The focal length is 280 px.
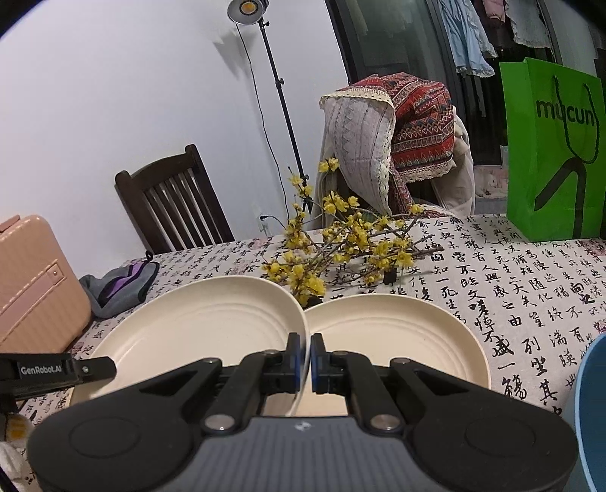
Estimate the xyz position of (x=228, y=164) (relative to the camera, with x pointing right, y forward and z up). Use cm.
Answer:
(-37.6, 129.1, 54.0)

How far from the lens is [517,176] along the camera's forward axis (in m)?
0.334

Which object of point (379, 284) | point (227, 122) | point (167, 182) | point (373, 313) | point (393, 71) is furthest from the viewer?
point (393, 71)

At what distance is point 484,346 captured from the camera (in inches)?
8.69

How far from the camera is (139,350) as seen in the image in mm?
203

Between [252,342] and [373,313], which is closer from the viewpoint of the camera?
[252,342]

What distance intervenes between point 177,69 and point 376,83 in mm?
825

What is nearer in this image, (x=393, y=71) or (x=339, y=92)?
(x=339, y=92)

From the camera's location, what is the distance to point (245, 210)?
1432 millimetres

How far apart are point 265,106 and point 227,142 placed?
39.0 cm

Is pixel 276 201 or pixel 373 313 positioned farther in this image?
pixel 276 201

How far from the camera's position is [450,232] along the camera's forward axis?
413 mm

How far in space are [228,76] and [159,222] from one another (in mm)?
1071

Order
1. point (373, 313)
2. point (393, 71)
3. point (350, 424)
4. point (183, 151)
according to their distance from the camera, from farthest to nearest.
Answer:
point (393, 71) → point (183, 151) → point (373, 313) → point (350, 424)

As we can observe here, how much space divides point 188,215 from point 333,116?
62.0 cm

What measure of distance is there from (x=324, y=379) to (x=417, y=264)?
1.001 feet

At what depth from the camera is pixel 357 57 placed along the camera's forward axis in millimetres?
1364

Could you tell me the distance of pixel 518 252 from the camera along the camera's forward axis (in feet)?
1.045

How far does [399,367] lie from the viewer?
87 millimetres

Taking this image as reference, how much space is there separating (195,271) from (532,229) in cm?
59.0

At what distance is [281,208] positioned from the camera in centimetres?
186.3

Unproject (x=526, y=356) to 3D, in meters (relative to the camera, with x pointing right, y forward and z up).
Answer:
(0.206, 0.192, -0.077)

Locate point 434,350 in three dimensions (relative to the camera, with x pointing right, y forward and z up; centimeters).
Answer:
(11.8, 23.0, -7.0)
